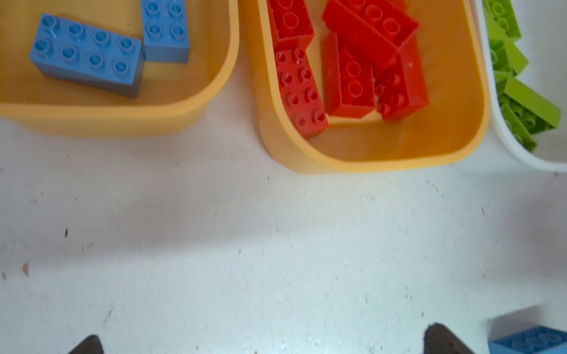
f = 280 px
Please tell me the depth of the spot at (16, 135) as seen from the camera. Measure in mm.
165 millimetres
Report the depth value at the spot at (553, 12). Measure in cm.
34.3 centimetres
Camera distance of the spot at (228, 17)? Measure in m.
0.165 metres
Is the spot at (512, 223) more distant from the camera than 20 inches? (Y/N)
N
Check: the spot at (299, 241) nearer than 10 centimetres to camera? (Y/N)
N
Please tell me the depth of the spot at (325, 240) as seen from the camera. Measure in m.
0.233 metres
